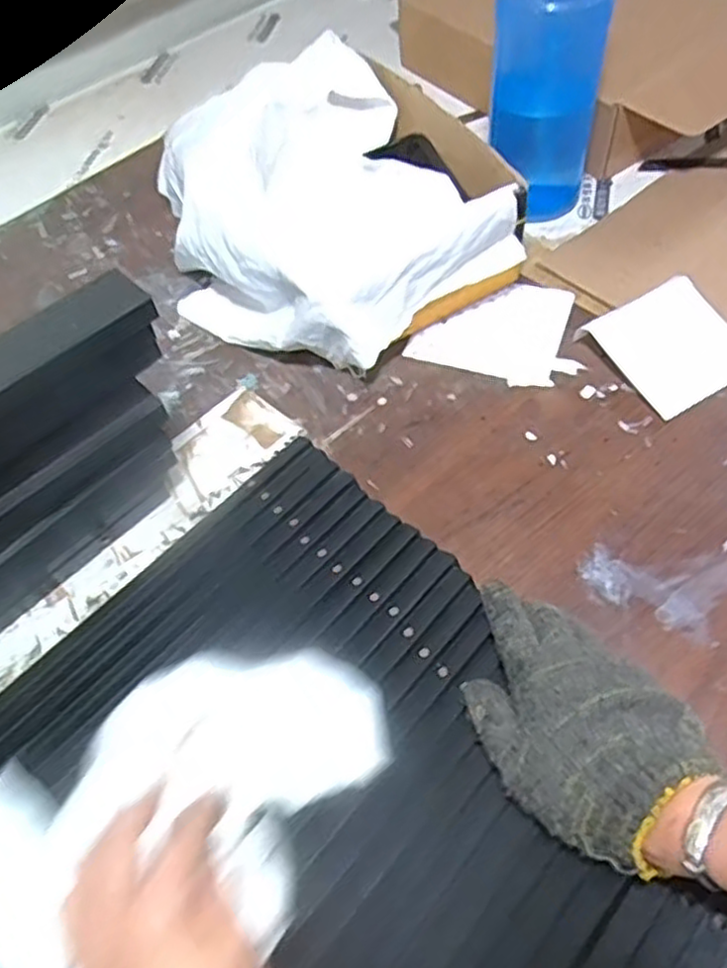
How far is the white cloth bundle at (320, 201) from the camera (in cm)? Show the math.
Opposite edges: (258, 348), (514, 173)
Real span ≈ 29.5 cm
Span in pixels = √((514 - 258)² + (348 - 173)²) = 310 px
Focal length ≈ 730 px
Distance = focal length × real span / span in pixels = 730 × 29.5 / 310 = 69.5 cm
